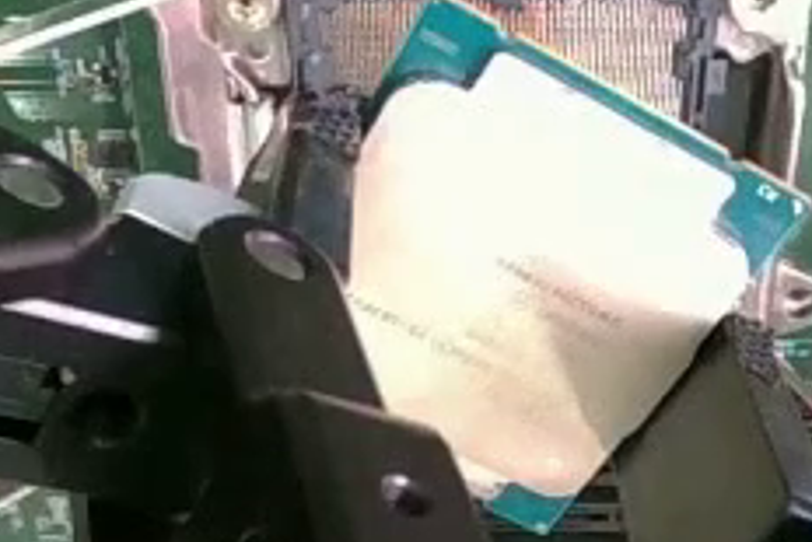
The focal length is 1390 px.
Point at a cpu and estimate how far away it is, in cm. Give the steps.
Position in the image: (558, 271)
Edge pixels: (355, 178), (679, 372)
Apparent size = sqrt((679 - 355)^2 + (372 - 178)^2) = 378 px
True size: about 4.3 cm
Depth = focal length * true size / apparent size = 1390 * 4.3 / 378 = 15.8 cm
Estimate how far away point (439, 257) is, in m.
0.149
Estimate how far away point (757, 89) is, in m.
0.198
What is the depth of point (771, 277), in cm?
21.1
